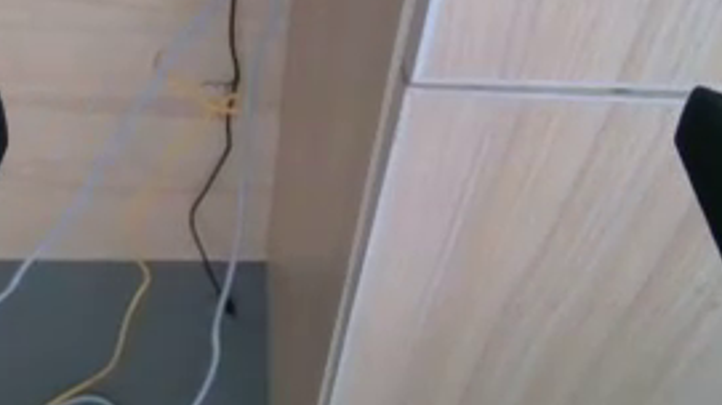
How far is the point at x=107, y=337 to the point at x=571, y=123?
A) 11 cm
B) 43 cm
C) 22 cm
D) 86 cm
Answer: D
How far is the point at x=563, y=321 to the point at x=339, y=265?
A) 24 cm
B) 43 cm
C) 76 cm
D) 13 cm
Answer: D
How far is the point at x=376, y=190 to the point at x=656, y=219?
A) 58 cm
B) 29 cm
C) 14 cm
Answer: C
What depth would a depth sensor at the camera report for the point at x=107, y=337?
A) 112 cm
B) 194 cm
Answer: A
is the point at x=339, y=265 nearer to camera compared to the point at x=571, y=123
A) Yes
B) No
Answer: B
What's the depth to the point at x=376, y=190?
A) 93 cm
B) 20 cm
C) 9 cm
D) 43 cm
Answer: D
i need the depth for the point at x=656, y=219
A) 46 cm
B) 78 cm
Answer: A
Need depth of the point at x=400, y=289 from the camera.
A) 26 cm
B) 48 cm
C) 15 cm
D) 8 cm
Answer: B
